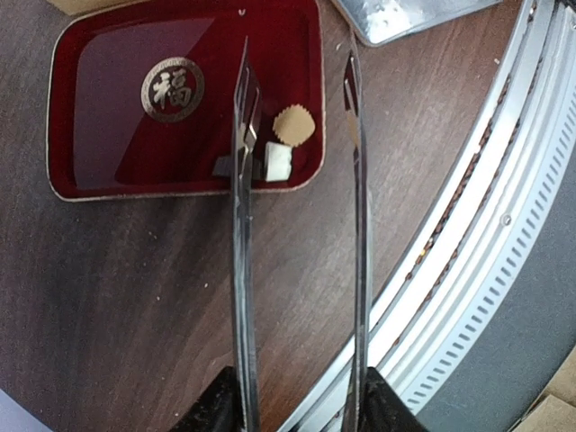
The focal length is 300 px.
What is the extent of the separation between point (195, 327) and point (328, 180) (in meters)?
0.171

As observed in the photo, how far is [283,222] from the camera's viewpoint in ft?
0.778

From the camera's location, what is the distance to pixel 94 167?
0.726 feet

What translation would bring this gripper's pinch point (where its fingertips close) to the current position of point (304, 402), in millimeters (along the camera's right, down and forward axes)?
(8, 125, 175)

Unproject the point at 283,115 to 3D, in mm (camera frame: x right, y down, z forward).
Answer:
(-9, -77, 203)

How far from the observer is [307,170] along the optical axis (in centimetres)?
21.5

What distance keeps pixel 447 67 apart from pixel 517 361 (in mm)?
333

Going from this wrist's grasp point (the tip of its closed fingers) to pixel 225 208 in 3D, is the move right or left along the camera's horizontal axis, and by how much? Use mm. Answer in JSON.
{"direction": "left", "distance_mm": 57}

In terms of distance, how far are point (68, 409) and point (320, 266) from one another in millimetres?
380

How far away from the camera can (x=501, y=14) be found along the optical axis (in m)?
0.208

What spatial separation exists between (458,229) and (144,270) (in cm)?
27.9

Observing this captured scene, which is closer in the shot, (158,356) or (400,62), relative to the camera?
(400,62)

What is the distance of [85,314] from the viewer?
0.806 feet

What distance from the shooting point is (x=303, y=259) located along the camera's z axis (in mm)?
243

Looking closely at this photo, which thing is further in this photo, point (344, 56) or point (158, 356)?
point (158, 356)

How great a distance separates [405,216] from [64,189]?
0.297m

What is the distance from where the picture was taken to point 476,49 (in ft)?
0.708

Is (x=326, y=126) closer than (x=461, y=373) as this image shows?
Yes

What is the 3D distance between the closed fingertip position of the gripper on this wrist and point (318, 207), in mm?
159

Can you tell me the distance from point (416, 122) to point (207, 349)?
27.0cm

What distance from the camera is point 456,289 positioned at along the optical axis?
251mm

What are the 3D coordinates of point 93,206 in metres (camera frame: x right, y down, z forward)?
(-0.181, -0.016, 0.229)

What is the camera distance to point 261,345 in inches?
10.03

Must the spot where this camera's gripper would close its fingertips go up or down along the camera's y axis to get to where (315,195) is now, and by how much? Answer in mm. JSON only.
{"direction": "up", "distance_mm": 76}

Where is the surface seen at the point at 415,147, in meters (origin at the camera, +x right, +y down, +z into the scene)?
(0.098, -0.064, 0.230)
